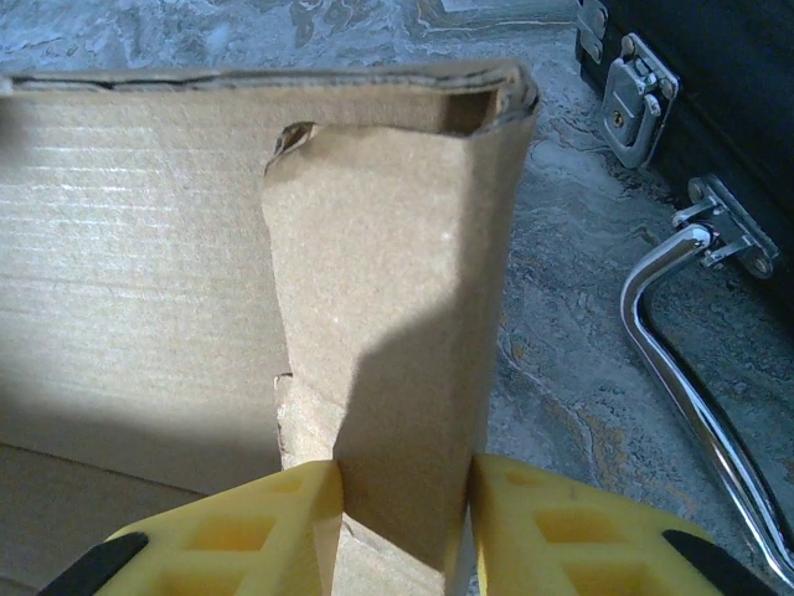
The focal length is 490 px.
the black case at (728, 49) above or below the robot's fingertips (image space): above
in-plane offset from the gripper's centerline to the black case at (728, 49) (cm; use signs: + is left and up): [-8.3, +7.7]
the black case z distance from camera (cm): 12.1
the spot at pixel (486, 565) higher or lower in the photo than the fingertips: lower
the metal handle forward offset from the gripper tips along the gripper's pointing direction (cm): 2.8
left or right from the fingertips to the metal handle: right
